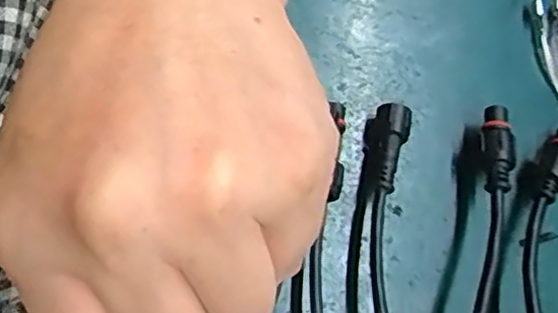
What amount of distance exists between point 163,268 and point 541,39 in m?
0.20

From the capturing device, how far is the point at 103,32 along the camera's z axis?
0.13 meters

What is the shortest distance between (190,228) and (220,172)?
12 mm

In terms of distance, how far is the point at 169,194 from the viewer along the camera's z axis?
0.11 m

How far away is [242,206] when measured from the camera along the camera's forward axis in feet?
0.38

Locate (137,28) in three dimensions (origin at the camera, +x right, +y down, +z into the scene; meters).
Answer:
(-0.031, -0.028, 0.128)

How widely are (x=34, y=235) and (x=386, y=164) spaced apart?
0.14m

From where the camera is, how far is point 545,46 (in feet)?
0.85

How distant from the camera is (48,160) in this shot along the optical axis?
0.11m

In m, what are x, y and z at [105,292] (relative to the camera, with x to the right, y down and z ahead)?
(-0.036, 0.028, 0.122)

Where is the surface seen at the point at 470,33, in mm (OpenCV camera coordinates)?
(78, -52, 265)

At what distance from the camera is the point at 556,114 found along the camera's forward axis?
255 millimetres

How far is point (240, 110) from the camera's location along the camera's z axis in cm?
12.1

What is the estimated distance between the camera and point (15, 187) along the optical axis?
0.368 ft

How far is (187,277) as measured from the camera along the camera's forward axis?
0.12 m
